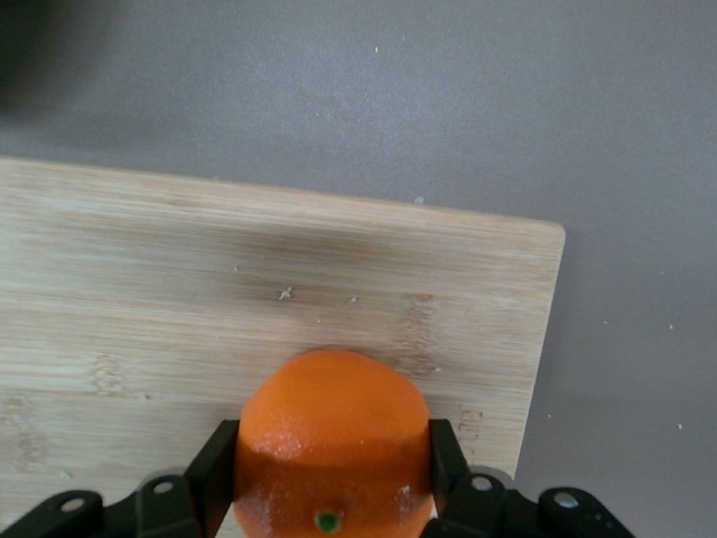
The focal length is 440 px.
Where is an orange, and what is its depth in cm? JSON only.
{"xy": [334, 443], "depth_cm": 12.8}
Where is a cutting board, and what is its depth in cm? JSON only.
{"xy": [158, 294], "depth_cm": 16.9}
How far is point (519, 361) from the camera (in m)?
0.186
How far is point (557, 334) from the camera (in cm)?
20.0
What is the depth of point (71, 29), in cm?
16.1
